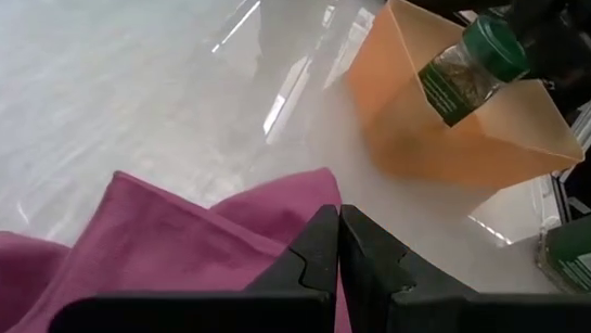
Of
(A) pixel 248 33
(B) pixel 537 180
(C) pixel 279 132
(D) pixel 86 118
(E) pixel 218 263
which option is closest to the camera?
(E) pixel 218 263

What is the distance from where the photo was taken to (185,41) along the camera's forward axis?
237 mm

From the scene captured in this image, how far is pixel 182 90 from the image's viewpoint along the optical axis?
217 mm

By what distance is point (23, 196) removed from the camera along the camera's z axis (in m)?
0.152

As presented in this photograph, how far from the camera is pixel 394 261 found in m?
0.068

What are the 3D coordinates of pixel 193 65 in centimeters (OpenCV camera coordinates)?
(-6.6, -6.6, 23.0)

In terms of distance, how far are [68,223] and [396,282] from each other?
0.149m

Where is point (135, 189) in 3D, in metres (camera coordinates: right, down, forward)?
(-0.067, 0.009, 0.149)

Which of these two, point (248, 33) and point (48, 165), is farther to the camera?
point (248, 33)

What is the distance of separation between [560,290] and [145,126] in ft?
1.133

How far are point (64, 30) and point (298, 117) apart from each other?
14.8cm

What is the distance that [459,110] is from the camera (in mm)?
213

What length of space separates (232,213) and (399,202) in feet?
0.448

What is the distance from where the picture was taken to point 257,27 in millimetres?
279

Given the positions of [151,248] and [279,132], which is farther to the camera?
[279,132]

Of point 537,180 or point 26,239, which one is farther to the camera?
point 537,180

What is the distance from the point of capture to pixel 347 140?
26.2 centimetres

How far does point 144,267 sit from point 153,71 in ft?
0.407

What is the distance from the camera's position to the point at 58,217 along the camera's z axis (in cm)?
15.4

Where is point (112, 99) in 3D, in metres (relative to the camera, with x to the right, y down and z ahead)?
(-0.099, -0.036, 0.192)

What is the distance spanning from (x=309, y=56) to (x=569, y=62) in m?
0.184

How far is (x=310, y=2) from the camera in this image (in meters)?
0.334

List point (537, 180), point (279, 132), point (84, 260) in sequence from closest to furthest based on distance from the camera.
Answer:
point (84, 260) < point (279, 132) < point (537, 180)
